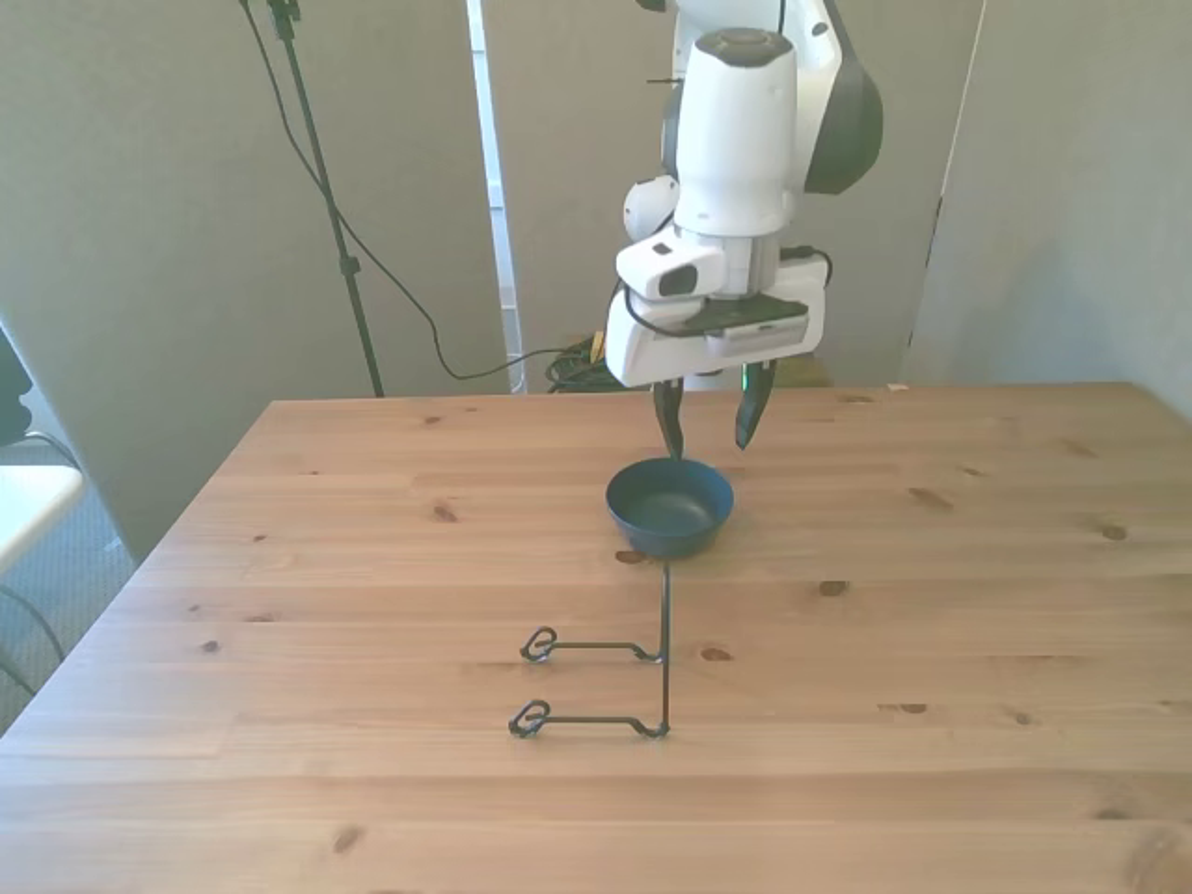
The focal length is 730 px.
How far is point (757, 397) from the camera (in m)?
0.676
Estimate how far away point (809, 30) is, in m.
0.647
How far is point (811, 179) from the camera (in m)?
0.609
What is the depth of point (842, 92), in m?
0.577
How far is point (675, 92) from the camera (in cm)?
59.1
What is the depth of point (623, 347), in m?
0.587
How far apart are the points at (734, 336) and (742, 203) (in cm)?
12.0
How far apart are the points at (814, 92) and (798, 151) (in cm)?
4.5
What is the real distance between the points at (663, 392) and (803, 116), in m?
0.247
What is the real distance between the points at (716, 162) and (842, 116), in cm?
13.3
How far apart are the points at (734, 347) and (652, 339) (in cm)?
8.0
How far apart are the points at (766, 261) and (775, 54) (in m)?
0.142
